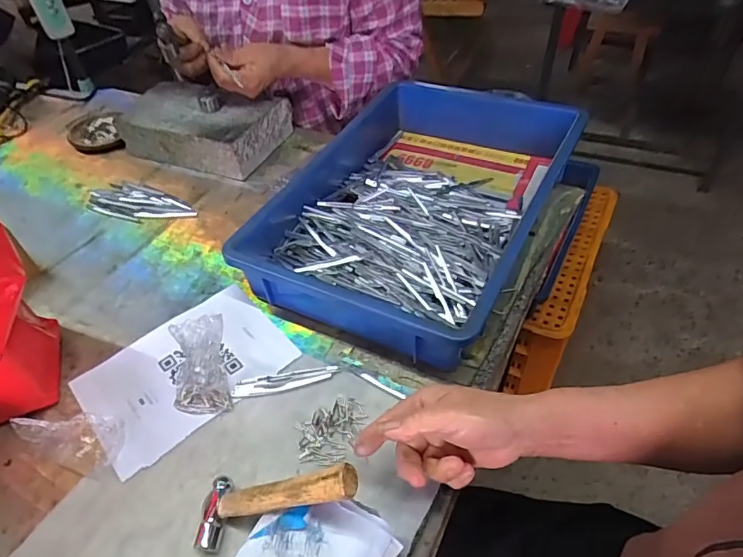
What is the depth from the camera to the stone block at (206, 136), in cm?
81.7
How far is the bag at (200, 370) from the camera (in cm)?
49.9
